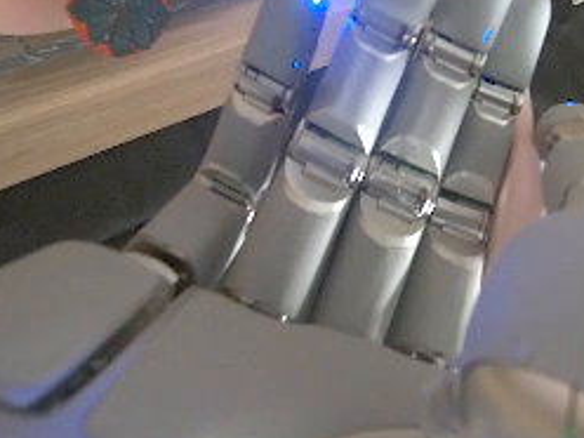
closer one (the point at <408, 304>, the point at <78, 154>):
the point at <408, 304>
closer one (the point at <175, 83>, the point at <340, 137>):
the point at <340, 137>
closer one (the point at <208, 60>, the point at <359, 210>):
the point at <359, 210>
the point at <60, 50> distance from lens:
34.1 centimeters
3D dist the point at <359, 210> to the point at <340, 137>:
1.4 centimeters
